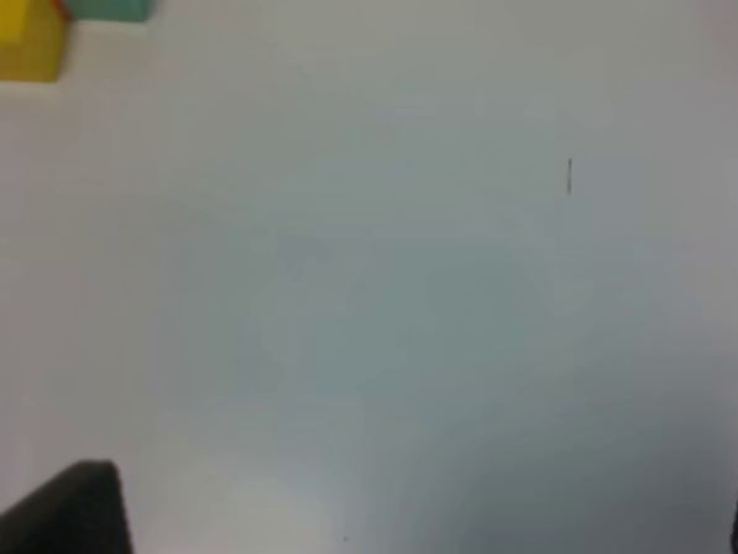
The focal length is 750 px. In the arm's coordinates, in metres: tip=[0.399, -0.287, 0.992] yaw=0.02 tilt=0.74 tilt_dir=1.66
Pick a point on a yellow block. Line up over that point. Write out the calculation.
Yellow block: pixel (30, 43)
Going straight down, the gripper lands at: (421, 538)
Error right in the image ≈ -0.192 m
Error up in the image ≈ 0.239 m
Image right, in the arm's axes = (cos(yaw), sin(yaw)) = (cos(0.02), sin(0.02)) = (1.000, 0.020)
Image up, in the arm's axes = (-sin(yaw), cos(yaw)) = (-0.020, 1.000)
Move = error right × image right + error up × image up = -0.192 × (1.000, 0.020) + 0.239 × (-0.020, 1.000) = (-0.197, 0.235) m
New position = tip + move = (0.399, -0.287) + (-0.197, 0.235) = (0.202, -0.052) m
Length of the move = √((-0.197)² + 0.235²) = 0.307 m
Already lined up (within 0.02 m)? 0.307 ≥ 0.02, so no
